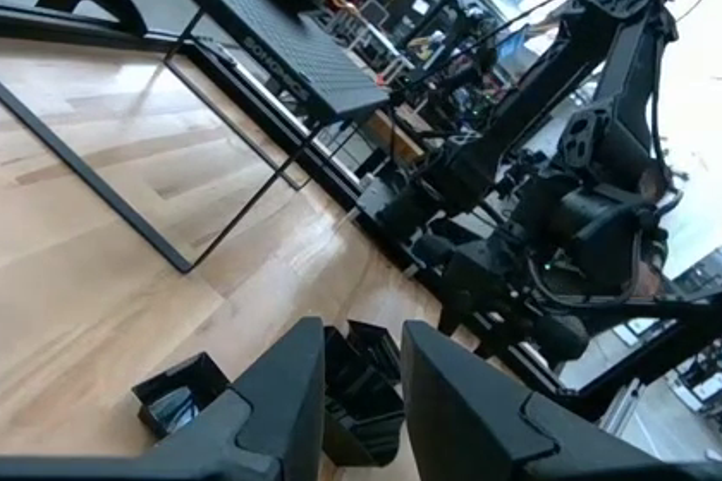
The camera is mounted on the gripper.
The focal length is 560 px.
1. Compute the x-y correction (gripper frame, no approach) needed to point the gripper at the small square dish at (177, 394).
left by 89 millimetres; down by 119 millimetres
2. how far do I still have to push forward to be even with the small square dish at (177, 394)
around 160 millimetres
